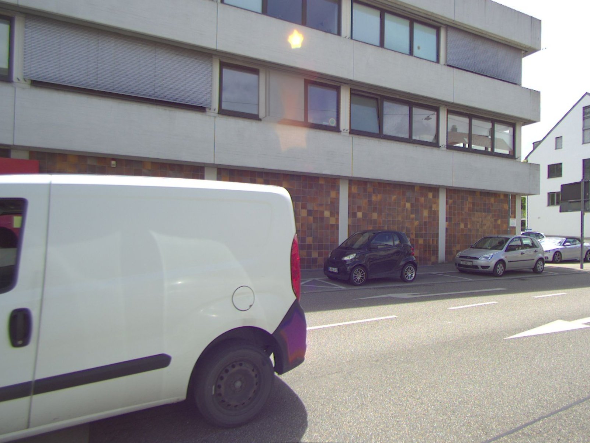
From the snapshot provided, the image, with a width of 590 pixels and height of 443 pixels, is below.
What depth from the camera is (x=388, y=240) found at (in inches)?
446

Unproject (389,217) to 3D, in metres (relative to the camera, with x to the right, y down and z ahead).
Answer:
(4.07, -0.14, 15.43)

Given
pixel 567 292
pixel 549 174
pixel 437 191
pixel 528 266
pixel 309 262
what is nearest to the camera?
pixel 309 262

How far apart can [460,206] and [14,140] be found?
55.4 ft

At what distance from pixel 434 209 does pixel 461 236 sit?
2103 mm

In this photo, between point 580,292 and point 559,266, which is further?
point 559,266

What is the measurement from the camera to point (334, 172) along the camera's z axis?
45.7ft

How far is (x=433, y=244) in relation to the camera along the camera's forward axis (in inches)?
643

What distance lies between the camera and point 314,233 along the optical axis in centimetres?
311

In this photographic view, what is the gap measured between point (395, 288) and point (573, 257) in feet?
54.6

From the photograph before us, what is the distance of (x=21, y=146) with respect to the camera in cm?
1054

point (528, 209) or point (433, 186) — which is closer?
point (433, 186)

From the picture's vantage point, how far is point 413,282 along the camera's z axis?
10.4m

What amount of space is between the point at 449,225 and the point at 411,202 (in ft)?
8.14

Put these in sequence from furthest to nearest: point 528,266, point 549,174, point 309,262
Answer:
point 549,174 > point 528,266 > point 309,262

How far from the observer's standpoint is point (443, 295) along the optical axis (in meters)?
8.34

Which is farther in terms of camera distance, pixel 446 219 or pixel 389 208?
pixel 446 219

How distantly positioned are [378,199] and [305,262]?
41.7ft

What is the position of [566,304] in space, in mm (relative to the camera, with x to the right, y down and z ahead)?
(5406, 1583, 6998)

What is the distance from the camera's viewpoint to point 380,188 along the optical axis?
15283 mm

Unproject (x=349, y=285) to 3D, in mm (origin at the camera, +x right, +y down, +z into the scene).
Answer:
(1501, 1669, 9834)

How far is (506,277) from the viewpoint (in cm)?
1189

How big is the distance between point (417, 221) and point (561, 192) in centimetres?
764
